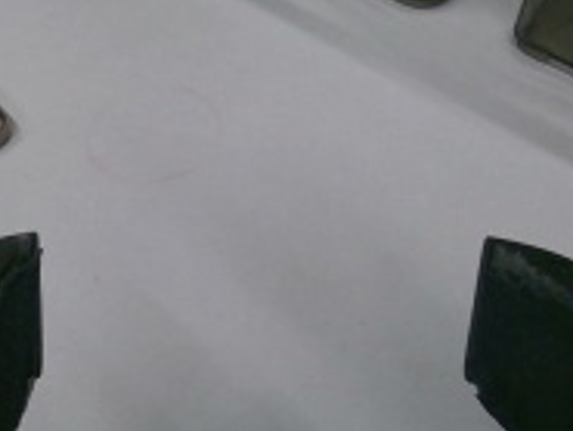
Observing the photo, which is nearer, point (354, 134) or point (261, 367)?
point (261, 367)

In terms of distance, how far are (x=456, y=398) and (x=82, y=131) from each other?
124 mm

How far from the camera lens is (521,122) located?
19.4 centimetres

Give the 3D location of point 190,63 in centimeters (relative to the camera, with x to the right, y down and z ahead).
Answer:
(-3.1, -4.8, 21.2)

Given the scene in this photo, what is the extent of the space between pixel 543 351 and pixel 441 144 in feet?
0.36

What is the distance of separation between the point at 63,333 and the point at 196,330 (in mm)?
32

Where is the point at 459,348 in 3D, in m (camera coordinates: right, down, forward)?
(0.037, 0.029, 0.151)

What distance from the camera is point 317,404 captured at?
0.14 meters

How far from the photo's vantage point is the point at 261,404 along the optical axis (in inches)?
5.60

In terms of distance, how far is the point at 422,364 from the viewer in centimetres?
14.9

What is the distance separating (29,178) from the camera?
0.18m

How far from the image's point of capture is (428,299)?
159mm

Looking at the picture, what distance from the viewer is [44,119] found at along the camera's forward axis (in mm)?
198

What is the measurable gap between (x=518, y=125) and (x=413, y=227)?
0.153 feet

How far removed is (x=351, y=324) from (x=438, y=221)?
0.120 feet

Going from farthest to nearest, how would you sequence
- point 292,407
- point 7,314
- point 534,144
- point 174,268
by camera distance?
point 534,144 > point 174,268 > point 292,407 > point 7,314

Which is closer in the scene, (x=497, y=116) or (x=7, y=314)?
(x=7, y=314)

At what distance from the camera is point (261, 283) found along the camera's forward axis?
16.1 centimetres

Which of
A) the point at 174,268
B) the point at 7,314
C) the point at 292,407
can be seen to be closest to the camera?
the point at 7,314

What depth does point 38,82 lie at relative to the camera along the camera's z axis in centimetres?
20.9

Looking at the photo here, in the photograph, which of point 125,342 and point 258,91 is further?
point 258,91

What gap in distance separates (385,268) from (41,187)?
9.5 cm

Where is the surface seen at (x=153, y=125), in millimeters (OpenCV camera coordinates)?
(-39, -26, 195)
